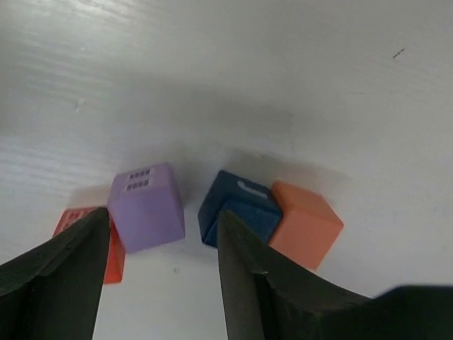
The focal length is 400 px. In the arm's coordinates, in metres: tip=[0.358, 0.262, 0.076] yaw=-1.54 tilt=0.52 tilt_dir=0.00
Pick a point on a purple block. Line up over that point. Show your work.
Purple block: at (144, 205)
Going straight down, the gripper lands at: (163, 182)
Error right in the image ≈ -0.009 m
Error up in the image ≈ -0.010 m
Image right, in the arm's axes = (cos(yaw), sin(yaw)) = (cos(-1.54), sin(-1.54)) = (0.031, -1.000)
Image up, in the arm's axes = (-sin(yaw), cos(yaw)) = (1.000, 0.031)
Move = error right × image right + error up × image up = -0.009 × (0.031, -1.000) + (-0.010) × (1.000, 0.031) = (-0.010, 0.009) m
Goal = tip + move = (0.358, 0.262) + (-0.010, 0.009) = (0.348, 0.271) m
Length of the move = √((-0.010)² + 0.009²) = 0.013 m
Already lined up (within 0.02 m)? 0.013 < 0.02, so yes
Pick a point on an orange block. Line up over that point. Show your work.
Orange block: at (308, 228)
Going straight down, the gripper lands at: (163, 182)
Error right in the image ≈ 0.068 m
Error up in the image ≈ -0.023 m
Image right, in the arm's axes = (cos(yaw), sin(yaw)) = (cos(-1.54), sin(-1.54)) = (0.031, -1.000)
Image up, in the arm's axes = (-sin(yaw), cos(yaw)) = (1.000, 0.031)
Move = error right × image right + error up × image up = 0.068 × (0.031, -1.000) + (-0.023) × (1.000, 0.031) = (-0.021, -0.069) m
Goal = tip + move = (0.358, 0.262) + (-0.021, -0.069) = (0.337, 0.193) m
Length of the move = √((-0.021)² + (-0.069)²) = 0.072 m
Already lined up (within 0.02 m)? 0.072 ≥ 0.02, so no
